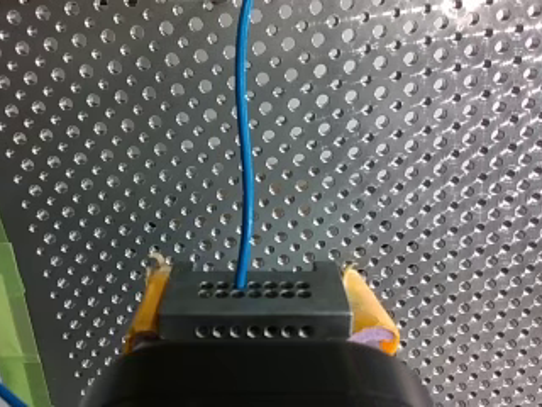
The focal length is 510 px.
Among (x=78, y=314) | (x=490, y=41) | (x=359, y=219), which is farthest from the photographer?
(x=78, y=314)

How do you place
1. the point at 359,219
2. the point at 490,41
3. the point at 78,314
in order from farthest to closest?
the point at 78,314 > the point at 359,219 > the point at 490,41

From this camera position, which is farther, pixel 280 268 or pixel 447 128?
pixel 280 268

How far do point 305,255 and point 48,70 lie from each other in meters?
0.233

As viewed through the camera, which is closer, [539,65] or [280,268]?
[539,65]

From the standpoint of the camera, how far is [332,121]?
367 millimetres

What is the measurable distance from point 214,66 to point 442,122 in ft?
0.542

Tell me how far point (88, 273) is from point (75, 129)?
0.117 m

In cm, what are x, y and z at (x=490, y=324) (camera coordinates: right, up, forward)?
(18.3, -10.1, 43.4)

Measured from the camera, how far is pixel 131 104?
1.177 feet

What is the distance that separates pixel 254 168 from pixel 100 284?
16.0 cm

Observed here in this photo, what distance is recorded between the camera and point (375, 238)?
1.322 feet

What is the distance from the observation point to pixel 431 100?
366mm

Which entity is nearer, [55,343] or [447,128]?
[447,128]

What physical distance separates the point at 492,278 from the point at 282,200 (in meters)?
0.181

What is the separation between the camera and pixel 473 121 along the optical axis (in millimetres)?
369

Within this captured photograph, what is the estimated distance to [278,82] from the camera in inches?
14.02

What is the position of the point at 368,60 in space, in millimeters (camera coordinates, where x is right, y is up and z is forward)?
(66, 97, 353)

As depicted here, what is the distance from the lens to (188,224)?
1.287ft

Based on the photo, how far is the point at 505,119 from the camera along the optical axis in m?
0.369

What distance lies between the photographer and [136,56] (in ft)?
1.141

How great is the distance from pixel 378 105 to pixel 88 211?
0.751 feet

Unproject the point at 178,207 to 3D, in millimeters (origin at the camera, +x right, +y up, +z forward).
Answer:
(-71, -3, 387)
